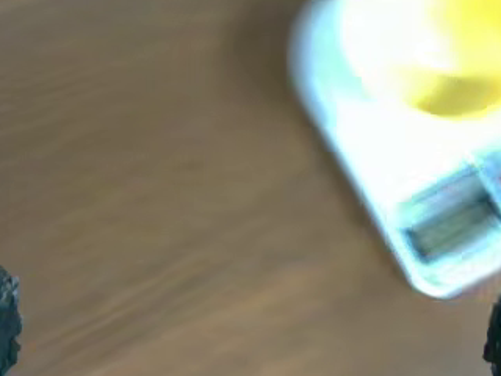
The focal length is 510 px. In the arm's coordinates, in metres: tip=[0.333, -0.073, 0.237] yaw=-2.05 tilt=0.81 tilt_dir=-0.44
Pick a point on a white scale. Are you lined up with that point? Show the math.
White scale: at (478, 187)
Spot straight below the gripper: (276, 321)
Error right in the picture ≈ 0.133 m
Error up in the picture ≈ 0.083 m
Picture right, in the arm's axes = (cos(yaw), sin(yaw)) = (cos(-2.05), sin(-2.05)) = (-0.461, -0.887)
Picture up, in the arm's axes = (-sin(yaw), cos(yaw)) = (0.887, -0.461)
Move = error right · picture right + error up · picture up = 0.133 · (-0.461, -0.887) + 0.083 · (0.887, -0.461) = (0.012, -0.156) m
Target = tip + move = (0.333, -0.073) + (0.012, -0.156) = (0.345, -0.229) m
Distance to move = √(0.012² + (-0.156)²) = 0.156 m
Lined up (within 0.02 m)? 0.156 ≥ 0.02, so no
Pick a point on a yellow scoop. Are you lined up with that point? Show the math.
Yellow scoop: at (451, 25)
Spot straight below the gripper: (276, 321)
Error right in the picture ≈ 0.121 m
Error up in the picture ≈ 0.189 m
Picture right, in the arm's axes = (cos(yaw), sin(yaw)) = (cos(-2.05), sin(-2.05)) = (-0.461, -0.887)
Picture up, in the arm's axes = (-sin(yaw), cos(yaw)) = (0.887, -0.461)
Move = error right · picture right + error up · picture up = 0.121 · (-0.461, -0.887) + 0.189 · (0.887, -0.461) = (0.112, -0.194) m
Target = tip + move = (0.333, -0.073) + (0.112, -0.194) = (0.445, -0.267) m
Distance to move = √(0.112² + (-0.194)²) = 0.224 m
Lined up (within 0.02 m)? 0.224 ≥ 0.02, so no
